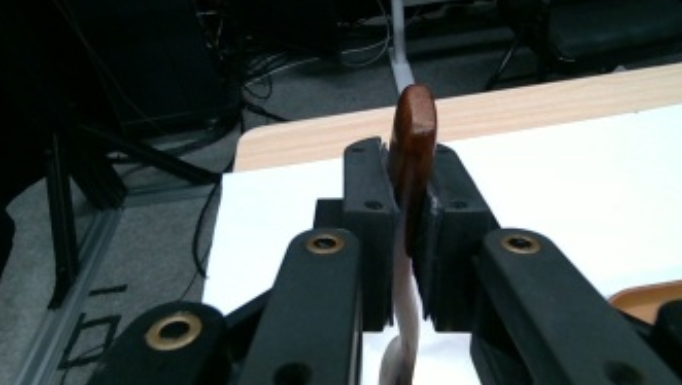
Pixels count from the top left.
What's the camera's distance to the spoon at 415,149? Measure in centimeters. 8.6 cm.
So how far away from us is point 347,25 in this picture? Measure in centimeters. 202.3 cm.
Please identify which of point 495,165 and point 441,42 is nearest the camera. Point 495,165.
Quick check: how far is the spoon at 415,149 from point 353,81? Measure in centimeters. 176.8 cm.
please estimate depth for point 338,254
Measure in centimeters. 7.3 cm.
